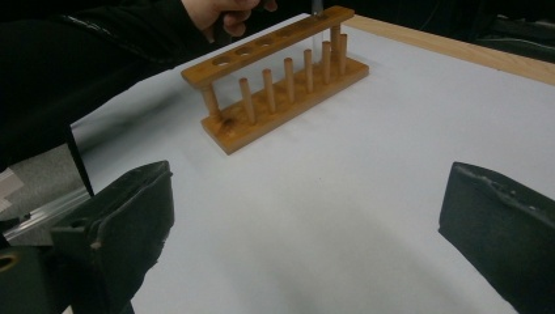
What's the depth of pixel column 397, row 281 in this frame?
20.9 centimeters
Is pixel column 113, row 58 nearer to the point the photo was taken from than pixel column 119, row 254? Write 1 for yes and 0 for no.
0
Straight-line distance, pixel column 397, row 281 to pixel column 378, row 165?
11.8 centimeters
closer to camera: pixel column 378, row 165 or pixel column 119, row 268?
pixel column 119, row 268
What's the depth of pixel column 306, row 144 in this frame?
32.7 centimeters
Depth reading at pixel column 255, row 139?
34.2 centimeters
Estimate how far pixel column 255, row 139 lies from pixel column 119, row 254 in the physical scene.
28.3 centimeters
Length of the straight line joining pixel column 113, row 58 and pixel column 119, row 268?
33.6 centimeters
